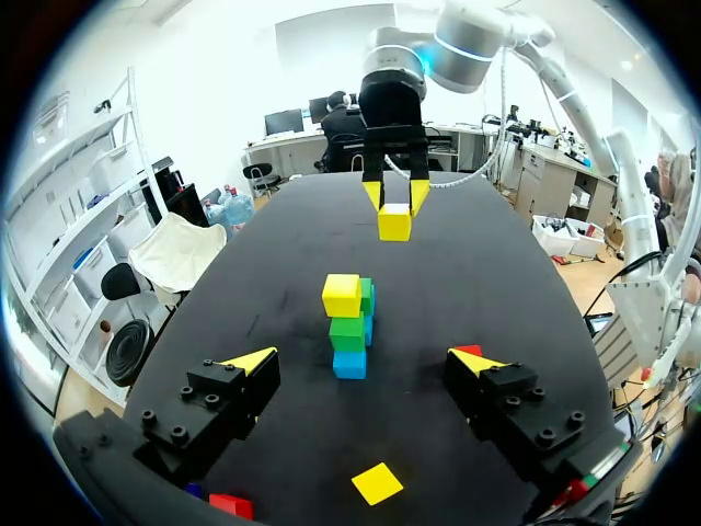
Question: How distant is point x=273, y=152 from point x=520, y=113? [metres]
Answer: 3.228

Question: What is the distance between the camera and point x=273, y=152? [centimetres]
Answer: 285.9

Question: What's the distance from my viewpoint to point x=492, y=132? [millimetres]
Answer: 1874

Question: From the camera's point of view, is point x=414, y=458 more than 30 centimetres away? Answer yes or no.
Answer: no

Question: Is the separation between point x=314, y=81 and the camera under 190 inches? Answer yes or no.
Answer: yes

